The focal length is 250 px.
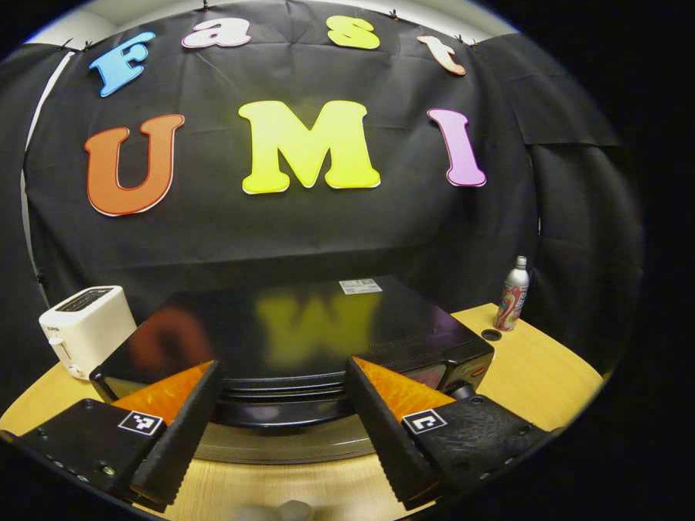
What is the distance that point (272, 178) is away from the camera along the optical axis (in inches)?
19.01

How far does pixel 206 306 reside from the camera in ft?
0.74

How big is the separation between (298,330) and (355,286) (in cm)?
11.1

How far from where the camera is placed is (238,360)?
14.6 cm

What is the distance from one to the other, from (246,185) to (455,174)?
0.55m

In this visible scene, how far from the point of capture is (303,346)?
0.556 feet

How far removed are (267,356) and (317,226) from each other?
40.8 centimetres

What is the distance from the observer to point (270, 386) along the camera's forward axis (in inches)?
4.95

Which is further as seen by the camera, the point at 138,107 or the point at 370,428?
the point at 138,107

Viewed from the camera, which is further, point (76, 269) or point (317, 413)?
point (76, 269)

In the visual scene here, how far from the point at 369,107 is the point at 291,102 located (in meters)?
0.20

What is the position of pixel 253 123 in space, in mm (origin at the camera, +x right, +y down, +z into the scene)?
(-190, -356, 448)

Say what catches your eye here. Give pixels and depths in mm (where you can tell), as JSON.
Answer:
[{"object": "desk", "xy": [536, 375]}, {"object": "oven", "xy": [290, 338], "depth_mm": 179}, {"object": "small white sticker", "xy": [359, 287], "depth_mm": 287}, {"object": "metal bottle", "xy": [512, 294]}, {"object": "small dark cap", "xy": [491, 334], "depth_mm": 440}]

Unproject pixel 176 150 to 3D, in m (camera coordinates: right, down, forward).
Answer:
(-0.363, -0.289, 0.402)

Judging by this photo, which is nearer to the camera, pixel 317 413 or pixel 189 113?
pixel 317 413

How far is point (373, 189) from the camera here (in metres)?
0.56

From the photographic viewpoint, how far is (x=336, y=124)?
0.51m

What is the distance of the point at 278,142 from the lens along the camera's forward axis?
474mm
